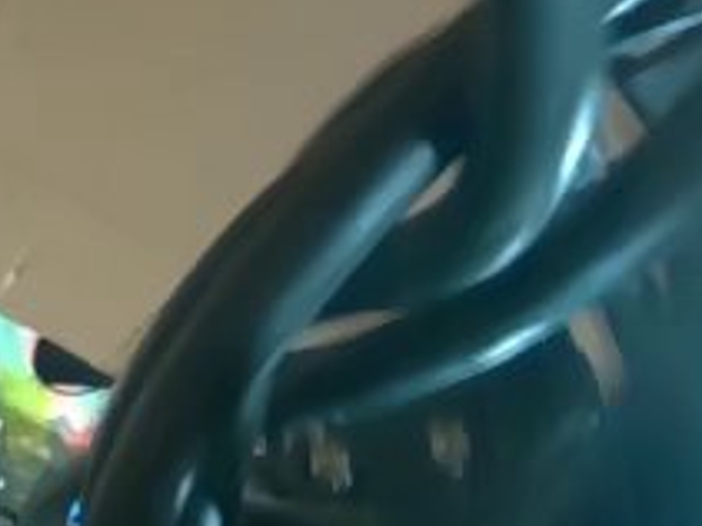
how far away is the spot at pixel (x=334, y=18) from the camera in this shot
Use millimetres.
Depth: 804 mm.

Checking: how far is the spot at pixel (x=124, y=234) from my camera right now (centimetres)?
Its depth is about 87.3 cm.

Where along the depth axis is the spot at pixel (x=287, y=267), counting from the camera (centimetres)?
Its depth is about 8.9 cm.

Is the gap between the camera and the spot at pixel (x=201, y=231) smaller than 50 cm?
no

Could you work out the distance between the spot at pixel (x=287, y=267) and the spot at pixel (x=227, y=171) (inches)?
Straight line: 30.3 in.

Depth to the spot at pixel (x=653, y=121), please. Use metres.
That's 0.099 m.

